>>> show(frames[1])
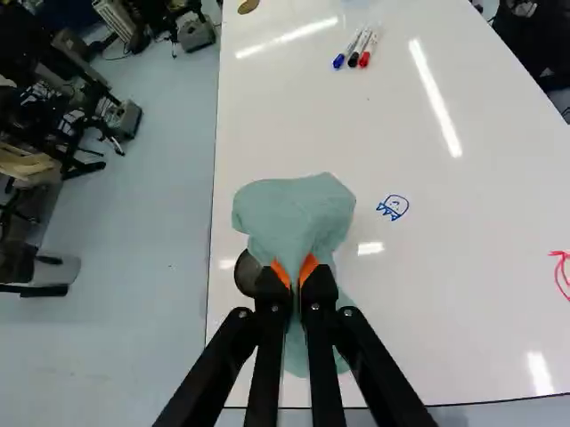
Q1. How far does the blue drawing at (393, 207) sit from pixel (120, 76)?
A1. 359.1 centimeters

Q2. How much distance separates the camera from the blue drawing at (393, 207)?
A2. 33.1 centimeters

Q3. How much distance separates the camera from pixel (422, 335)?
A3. 26.6 centimeters

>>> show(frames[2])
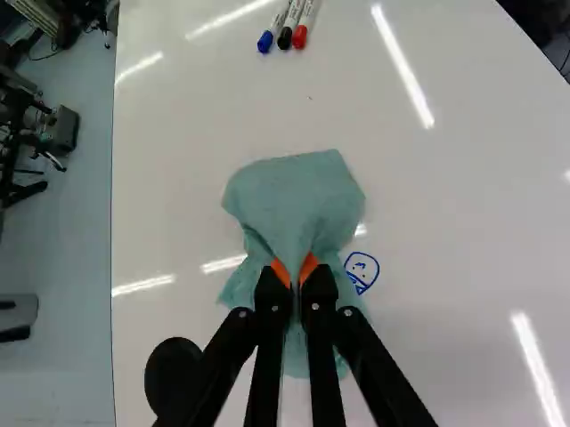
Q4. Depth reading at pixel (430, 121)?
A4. 23.7 centimeters

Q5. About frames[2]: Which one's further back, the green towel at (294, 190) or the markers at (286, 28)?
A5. The markers

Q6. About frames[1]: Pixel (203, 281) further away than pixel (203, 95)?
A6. No

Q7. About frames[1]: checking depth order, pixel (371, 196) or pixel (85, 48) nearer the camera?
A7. Pixel (371, 196)

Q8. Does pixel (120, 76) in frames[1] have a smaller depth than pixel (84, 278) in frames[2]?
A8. No

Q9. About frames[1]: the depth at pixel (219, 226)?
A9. 41.3 centimeters

